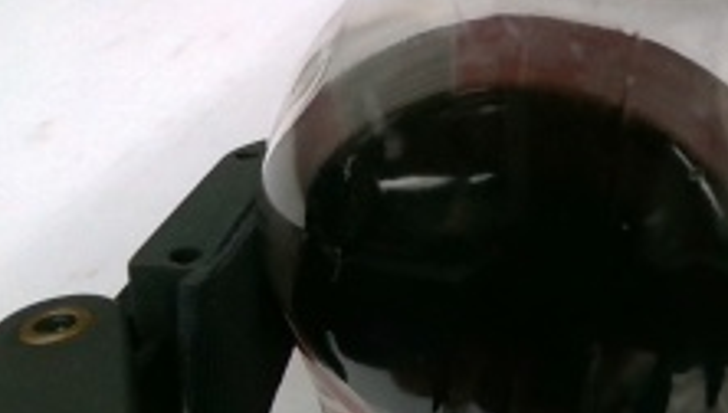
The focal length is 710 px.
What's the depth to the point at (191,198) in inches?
About 3.6 inches.
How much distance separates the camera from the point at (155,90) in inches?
About 10.9 inches.
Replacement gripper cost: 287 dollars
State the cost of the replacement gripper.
287 dollars
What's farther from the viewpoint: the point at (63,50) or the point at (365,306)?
The point at (63,50).
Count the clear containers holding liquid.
There is one clear container holding liquid.
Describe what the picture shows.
A gripper part is beside a clear, rounded container of very dark liquid, against a pale surface.
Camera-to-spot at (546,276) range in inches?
About 2.6 inches.
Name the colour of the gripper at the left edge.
Black
